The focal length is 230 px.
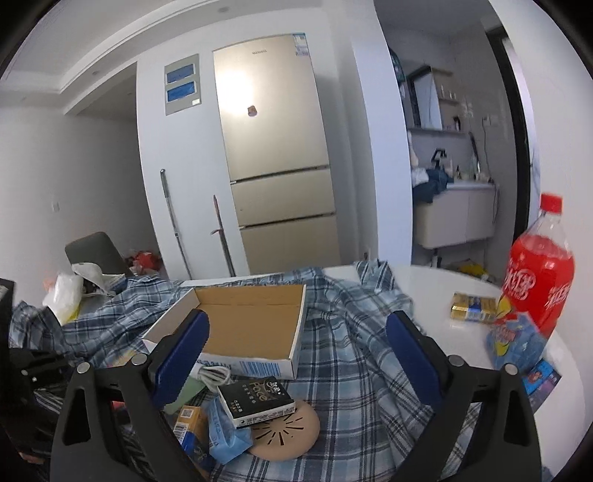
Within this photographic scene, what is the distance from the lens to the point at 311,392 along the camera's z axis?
23.1 cm

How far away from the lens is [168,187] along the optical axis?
5.302 feet

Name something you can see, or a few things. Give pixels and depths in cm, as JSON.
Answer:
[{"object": "small black box", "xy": [256, 402], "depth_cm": 17.6}, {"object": "open cardboard box", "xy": [244, 326], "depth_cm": 37.0}]

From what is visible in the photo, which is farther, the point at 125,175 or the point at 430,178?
the point at 125,175

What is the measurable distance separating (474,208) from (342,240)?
1.079 m

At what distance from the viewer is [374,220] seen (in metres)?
1.353

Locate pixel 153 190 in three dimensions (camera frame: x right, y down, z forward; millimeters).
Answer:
(-1204, -481, 1619)

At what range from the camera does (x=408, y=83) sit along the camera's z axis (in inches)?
55.42

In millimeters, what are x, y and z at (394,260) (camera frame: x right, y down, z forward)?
(634, 85, 1370)

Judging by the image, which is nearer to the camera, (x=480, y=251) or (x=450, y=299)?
(x=450, y=299)

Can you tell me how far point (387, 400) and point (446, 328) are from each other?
0.176 meters

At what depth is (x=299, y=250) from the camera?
1.243 m

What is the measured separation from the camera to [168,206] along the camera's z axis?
5.434 ft

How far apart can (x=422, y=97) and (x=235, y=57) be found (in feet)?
5.213

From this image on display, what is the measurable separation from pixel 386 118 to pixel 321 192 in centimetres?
60.1

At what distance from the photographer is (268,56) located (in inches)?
35.14

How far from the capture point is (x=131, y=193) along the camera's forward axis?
2.703 m

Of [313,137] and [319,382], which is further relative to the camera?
[313,137]
